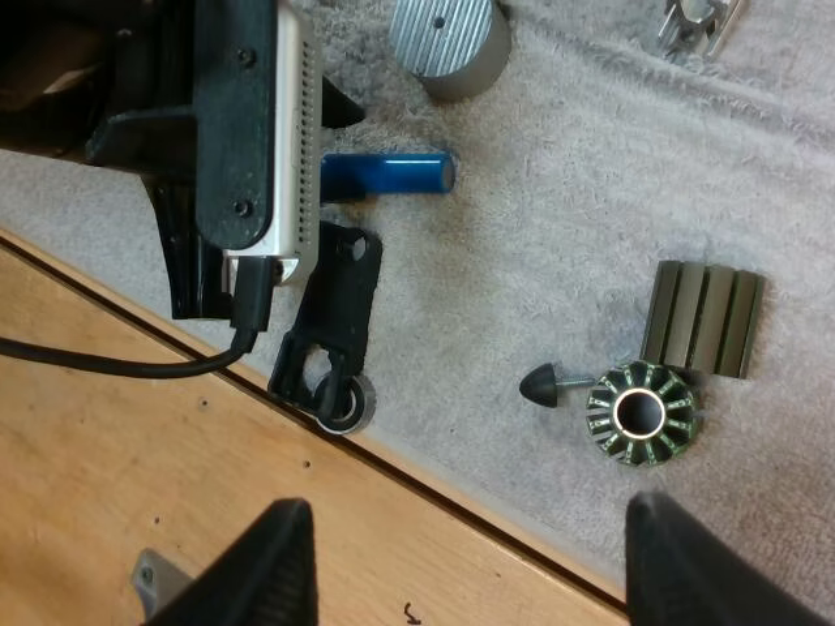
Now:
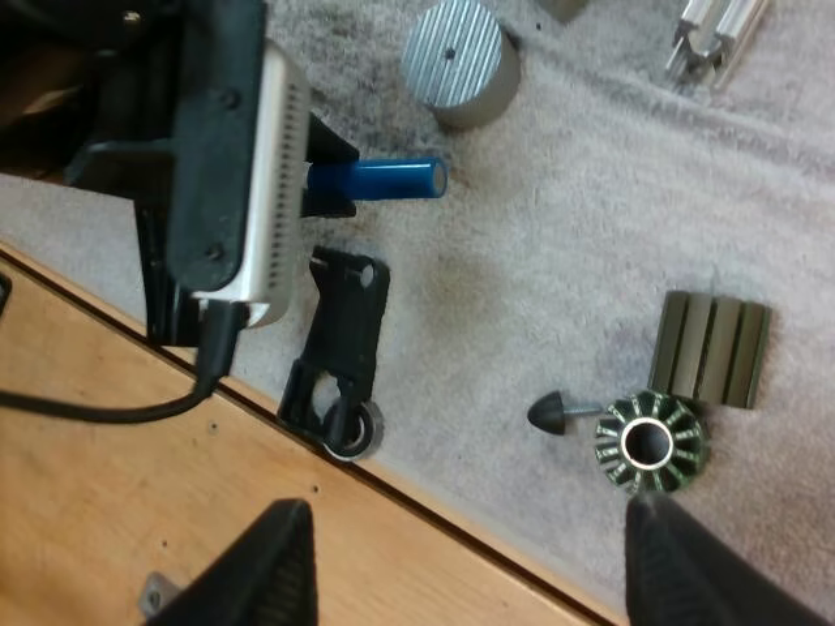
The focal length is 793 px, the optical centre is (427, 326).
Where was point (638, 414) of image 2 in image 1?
[630, 384]
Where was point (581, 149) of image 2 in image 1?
[573, 119]
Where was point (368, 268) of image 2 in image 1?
[360, 240]
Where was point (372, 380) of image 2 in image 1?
[364, 354]
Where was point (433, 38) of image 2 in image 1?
[422, 7]
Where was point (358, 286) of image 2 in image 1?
[349, 259]
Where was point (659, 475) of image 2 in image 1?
[651, 445]
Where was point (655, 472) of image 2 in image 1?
[647, 442]
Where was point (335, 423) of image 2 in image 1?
[326, 396]
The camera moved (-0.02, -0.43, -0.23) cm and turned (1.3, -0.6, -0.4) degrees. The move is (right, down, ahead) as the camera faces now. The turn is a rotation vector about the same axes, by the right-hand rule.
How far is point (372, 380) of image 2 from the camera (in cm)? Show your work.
In image 1: (364, 354)
Lens distortion: small
With the camera's turn undone = (364, 354) rotated by (-1.3, 0.6, 0.4) degrees = (372, 372)
Parallax in y = 372 − 380 = -8 px, too small to triangulate
Depth ≈ 38.8 cm
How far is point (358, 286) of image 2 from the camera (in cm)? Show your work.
In image 1: (349, 259)
Lens distortion: small
With the camera's turn undone = (349, 259) rotated by (-1.3, 0.6, 0.4) degrees = (358, 277)
Parallax in y = 277 − 286 = -9 px, too small to triangulate
Depth ≈ 38.4 cm
